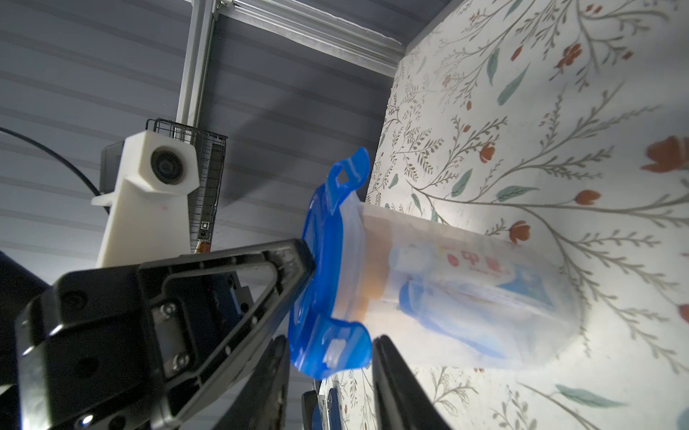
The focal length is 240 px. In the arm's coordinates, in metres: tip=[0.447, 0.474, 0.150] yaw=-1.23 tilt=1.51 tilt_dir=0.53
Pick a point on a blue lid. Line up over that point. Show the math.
Blue lid: pixel (314, 329)
Where the gripper would land: (338, 349)
Offset right in the picture ≈ 0.005 m (measured parallel to the ground, though from here the point appears left of the landing spot)
Offset up in the picture ≈ 0.002 m
Picture right, in the arm's axes = (cos(yaw), sin(yaw)) = (cos(-1.23), sin(-1.23)) = (0.334, -0.942)
Picture up, in the arm's axes = (-sin(yaw), cos(yaw)) = (0.942, 0.334)
Move = offset right × picture right + offset up × picture up = 0.005 × (0.334, -0.942) + 0.002 × (0.942, 0.334) = (0.004, -0.004) m
New position = tip + move = (0.447, 0.474) + (0.004, -0.004) = (0.451, 0.470) m
Length of the move = √(0.004² + (-0.004)²) = 0.006 m
Lined up to begin with (within 0.02 m)? 0.006 < 0.02, so yes
